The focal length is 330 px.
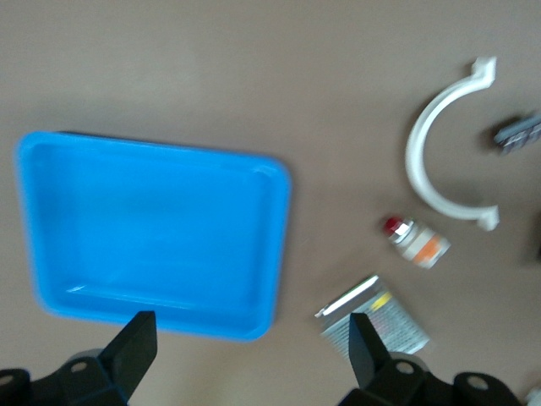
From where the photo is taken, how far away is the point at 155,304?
484mm

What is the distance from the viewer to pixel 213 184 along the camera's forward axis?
1.383 ft

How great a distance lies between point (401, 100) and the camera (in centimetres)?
38.2

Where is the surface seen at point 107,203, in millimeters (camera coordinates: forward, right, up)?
(436, -221, 4)

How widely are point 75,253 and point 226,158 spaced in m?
0.272

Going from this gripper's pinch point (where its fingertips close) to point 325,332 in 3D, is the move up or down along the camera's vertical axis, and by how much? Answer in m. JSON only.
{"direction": "down", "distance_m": 0.112}

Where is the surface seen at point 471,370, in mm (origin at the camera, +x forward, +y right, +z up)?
(505, 308, -255)

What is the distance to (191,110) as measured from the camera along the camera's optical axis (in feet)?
1.294

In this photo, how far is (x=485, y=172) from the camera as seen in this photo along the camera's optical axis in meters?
0.405

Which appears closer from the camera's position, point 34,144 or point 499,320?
point 34,144

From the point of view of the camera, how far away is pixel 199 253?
0.455 meters

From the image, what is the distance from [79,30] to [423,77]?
1.298 feet

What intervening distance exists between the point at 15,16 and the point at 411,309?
0.620 metres

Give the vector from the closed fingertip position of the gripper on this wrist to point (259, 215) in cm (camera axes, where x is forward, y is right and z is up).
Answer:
(26.9, -0.8, 5.1)

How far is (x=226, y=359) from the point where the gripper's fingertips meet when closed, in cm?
40.1

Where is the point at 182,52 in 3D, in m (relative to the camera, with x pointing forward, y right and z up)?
(0.374, -0.104, 0.177)

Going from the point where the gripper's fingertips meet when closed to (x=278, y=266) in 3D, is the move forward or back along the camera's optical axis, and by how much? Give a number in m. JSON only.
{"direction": "forward", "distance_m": 0.265}

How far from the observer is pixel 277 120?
1.296 ft

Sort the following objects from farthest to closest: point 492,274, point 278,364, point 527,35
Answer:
1. point 278,364
2. point 492,274
3. point 527,35

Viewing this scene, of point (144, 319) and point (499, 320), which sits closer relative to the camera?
point (144, 319)

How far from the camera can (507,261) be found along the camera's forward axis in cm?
44.4

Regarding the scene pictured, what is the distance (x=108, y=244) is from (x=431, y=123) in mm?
451

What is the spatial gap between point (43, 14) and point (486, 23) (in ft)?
1.608

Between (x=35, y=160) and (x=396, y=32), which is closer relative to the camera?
(x=396, y=32)

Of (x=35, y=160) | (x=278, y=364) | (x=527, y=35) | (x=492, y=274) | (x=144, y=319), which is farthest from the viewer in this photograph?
(x=278, y=364)

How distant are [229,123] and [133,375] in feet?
1.044

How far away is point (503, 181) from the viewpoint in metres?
0.408
